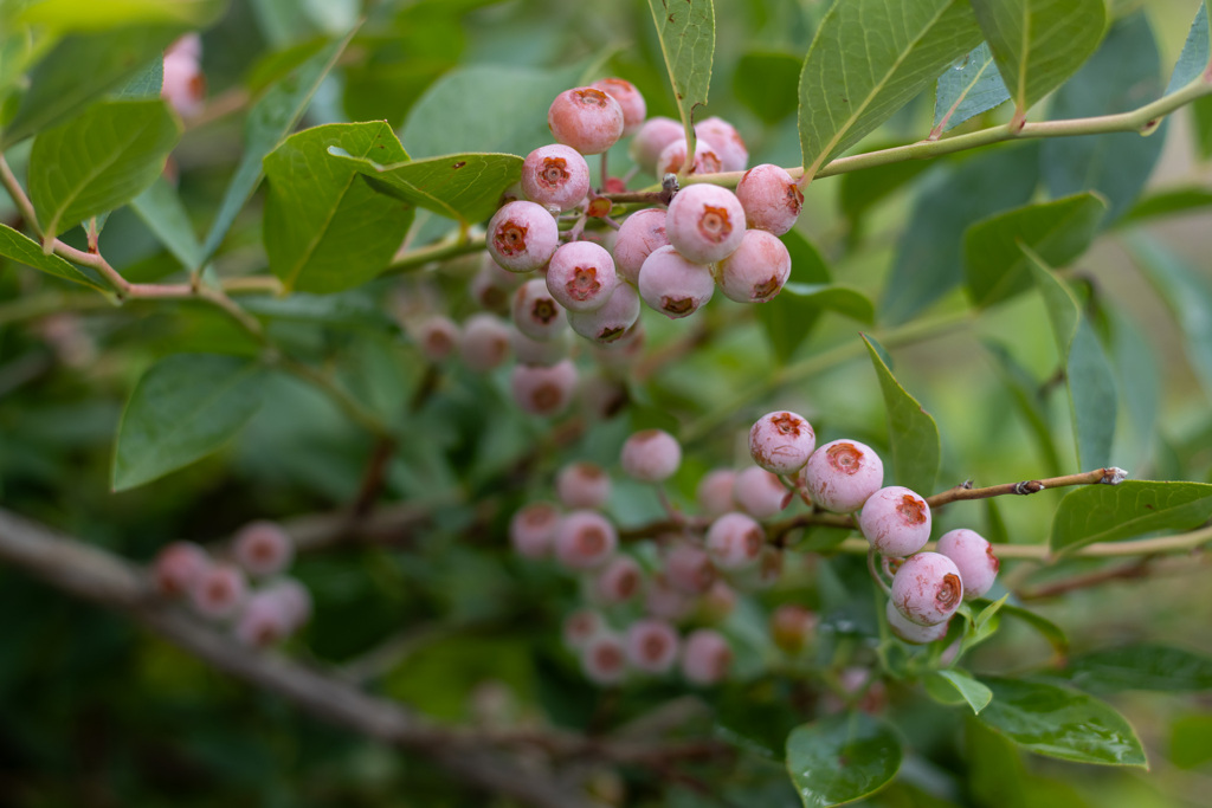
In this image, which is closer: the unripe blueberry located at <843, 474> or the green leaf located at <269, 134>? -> The unripe blueberry.
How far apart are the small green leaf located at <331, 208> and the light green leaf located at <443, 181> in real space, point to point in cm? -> 2.5 cm.
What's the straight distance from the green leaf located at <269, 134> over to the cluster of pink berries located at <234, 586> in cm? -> 11.6 cm.
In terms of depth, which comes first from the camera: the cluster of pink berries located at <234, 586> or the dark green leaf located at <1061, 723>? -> The dark green leaf.
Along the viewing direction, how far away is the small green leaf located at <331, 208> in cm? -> 19.8 cm.
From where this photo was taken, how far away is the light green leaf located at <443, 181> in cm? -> 18.1 cm.
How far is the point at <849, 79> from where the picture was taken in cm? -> 18.3 cm.
